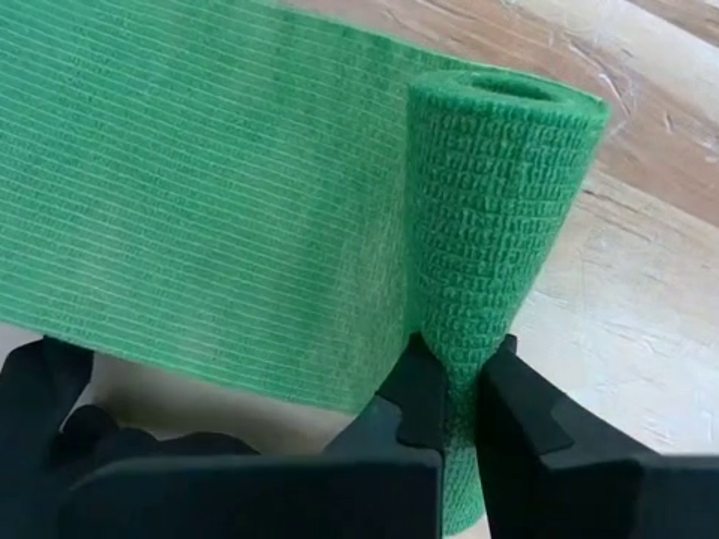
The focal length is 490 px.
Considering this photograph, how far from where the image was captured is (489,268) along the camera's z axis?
0.271 feet

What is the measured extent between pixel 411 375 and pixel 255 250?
93mm

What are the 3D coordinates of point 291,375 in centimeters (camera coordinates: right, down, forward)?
(-2.3, 3.6, 17.0)

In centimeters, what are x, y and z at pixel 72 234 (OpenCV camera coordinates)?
(-9.2, -1.1, 16.7)

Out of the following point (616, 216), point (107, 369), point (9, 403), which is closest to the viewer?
point (616, 216)

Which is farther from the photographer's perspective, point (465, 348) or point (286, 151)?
point (286, 151)

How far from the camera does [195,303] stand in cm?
16.8

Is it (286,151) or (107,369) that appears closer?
(286,151)

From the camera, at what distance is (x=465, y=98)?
0.244 ft

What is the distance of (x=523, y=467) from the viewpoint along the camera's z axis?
0.199 feet

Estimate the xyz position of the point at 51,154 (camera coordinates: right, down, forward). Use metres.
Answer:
(-0.096, -0.036, 0.162)

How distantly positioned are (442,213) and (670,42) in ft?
0.340

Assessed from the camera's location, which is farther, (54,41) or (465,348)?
(54,41)

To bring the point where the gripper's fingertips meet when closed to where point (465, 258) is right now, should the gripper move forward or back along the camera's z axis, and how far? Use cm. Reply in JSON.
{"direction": "back", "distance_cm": 2.4}

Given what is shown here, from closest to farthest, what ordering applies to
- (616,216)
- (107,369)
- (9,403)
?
(616,216) < (9,403) < (107,369)

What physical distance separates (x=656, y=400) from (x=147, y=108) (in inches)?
7.86

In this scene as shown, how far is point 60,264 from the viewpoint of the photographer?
170mm

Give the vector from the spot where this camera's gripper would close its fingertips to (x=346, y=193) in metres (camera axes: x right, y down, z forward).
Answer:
(-0.026, -0.043, 0.046)

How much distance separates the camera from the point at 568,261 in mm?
155

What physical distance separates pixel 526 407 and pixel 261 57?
12.6cm

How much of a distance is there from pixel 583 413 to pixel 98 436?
173 millimetres

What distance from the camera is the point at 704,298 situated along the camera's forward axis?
0.152 meters

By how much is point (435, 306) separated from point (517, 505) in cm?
3.7

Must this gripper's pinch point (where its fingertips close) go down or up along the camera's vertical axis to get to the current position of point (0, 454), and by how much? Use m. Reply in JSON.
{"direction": "down", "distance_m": 0.040}

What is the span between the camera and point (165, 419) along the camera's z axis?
0.200 metres

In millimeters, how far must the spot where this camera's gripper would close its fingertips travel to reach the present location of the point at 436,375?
27

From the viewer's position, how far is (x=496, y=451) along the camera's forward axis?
72 millimetres
